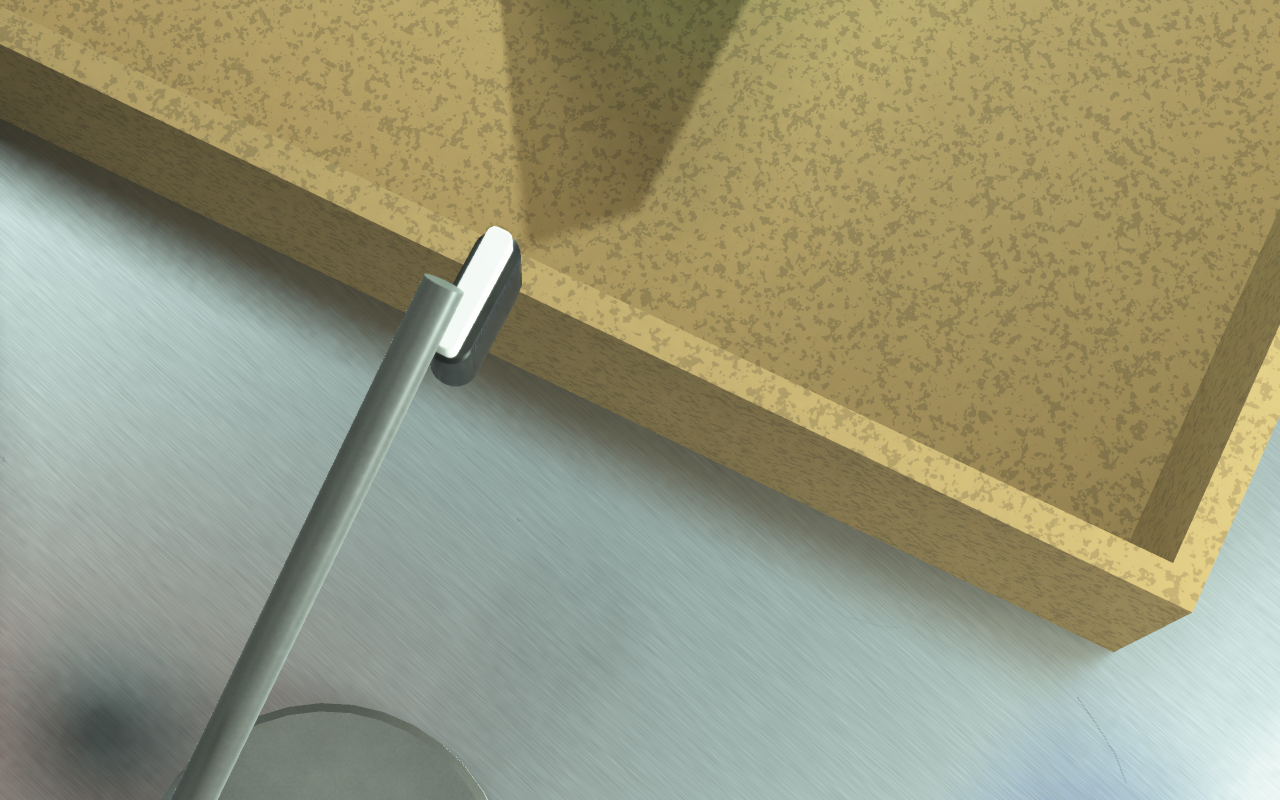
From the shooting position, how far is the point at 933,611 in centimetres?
82.3

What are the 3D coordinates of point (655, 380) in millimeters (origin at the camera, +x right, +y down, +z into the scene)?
(5, -6, 751)

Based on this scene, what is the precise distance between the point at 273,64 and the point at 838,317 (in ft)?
0.728

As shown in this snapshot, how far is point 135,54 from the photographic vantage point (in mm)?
860

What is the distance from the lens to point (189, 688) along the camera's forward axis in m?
0.818

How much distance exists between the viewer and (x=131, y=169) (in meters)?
0.833

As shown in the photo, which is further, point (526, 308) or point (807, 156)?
point (807, 156)

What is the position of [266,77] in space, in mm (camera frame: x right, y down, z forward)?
(-134, -116, 859)

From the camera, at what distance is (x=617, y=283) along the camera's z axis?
2.766 feet

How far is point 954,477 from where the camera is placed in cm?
71.1

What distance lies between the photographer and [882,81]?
2.815 feet

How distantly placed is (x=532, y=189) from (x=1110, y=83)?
210mm

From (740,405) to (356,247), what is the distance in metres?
0.141

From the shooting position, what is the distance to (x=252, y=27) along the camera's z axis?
0.862 metres

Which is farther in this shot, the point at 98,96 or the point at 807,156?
the point at 807,156

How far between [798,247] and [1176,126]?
143 millimetres

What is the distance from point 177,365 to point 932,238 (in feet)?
0.885

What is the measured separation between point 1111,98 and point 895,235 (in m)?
0.093

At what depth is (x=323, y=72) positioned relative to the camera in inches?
33.82

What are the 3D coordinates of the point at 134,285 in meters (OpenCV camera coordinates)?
(-0.179, -0.040, 0.846)
